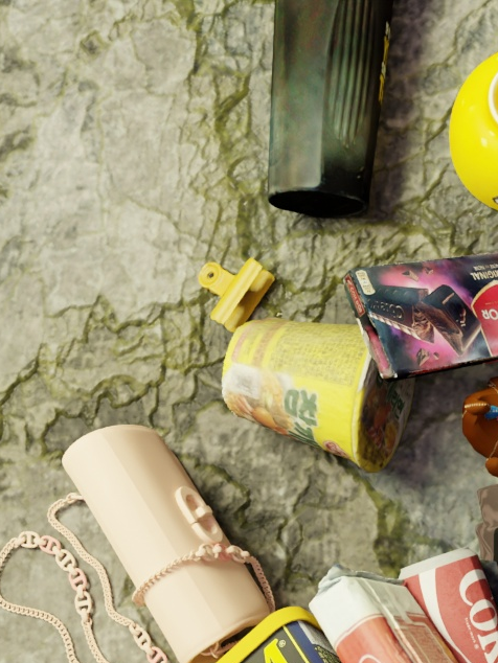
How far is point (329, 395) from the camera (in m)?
0.58
